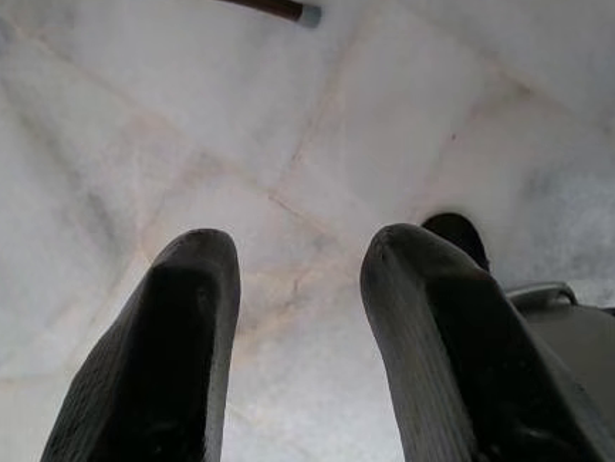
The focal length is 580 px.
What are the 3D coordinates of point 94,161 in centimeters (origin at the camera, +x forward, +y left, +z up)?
(72.1, 27.4, 8.9)

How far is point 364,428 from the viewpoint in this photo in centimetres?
68.4

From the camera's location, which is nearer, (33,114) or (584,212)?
(584,212)

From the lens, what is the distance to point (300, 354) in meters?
0.689

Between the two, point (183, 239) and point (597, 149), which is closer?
point (183, 239)

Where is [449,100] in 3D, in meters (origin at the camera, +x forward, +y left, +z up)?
(0.651, -0.157, 0.146)

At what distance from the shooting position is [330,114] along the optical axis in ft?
2.200

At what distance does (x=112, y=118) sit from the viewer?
0.714m

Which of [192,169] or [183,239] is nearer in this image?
[183,239]

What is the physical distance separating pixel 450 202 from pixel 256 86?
0.263 metres

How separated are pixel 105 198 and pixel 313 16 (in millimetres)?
341

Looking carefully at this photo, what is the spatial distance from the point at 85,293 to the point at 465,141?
19.77 inches

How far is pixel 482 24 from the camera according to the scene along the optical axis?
0.643 metres

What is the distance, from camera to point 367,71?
662 mm

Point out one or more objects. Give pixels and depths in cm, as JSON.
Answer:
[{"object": "floor", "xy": [16, 226], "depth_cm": 74.5}]

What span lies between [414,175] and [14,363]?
57.8cm

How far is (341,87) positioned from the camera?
0.668 m

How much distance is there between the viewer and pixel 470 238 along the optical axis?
650mm
